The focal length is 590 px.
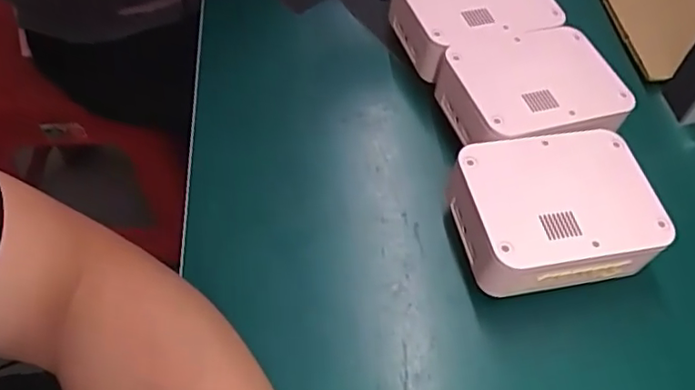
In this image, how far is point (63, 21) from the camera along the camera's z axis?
25.55 inches

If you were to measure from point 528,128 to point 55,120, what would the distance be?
0.682 metres

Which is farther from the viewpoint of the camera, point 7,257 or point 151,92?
point 151,92

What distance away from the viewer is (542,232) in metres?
0.369

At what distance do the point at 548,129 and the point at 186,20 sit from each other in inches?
16.84

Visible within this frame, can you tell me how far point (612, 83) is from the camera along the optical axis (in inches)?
17.77

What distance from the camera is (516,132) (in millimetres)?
414

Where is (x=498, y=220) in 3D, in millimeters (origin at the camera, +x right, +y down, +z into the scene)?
(94, 16, 364)

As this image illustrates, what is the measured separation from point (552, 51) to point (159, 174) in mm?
565

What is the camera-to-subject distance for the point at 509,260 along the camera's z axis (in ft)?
1.178

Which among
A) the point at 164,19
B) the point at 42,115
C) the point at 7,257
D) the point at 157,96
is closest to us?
the point at 7,257

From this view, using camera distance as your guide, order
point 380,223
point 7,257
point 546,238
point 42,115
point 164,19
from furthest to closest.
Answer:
point 42,115 > point 164,19 > point 380,223 > point 546,238 > point 7,257

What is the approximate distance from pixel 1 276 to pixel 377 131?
0.975ft

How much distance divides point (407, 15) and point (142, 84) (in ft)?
1.290

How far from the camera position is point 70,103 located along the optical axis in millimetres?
815

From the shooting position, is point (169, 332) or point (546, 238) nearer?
point (169, 332)

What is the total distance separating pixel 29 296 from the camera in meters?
0.300

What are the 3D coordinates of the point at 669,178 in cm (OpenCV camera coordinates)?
(25.5, -1.3, 46.1)

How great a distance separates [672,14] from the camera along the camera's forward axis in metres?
0.614

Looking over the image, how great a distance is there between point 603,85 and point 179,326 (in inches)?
13.59

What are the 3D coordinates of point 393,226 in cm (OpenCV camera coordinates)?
(3.4, 2.3, 43.5)

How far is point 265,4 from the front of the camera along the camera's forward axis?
0.614 meters

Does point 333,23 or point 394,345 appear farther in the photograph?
point 333,23
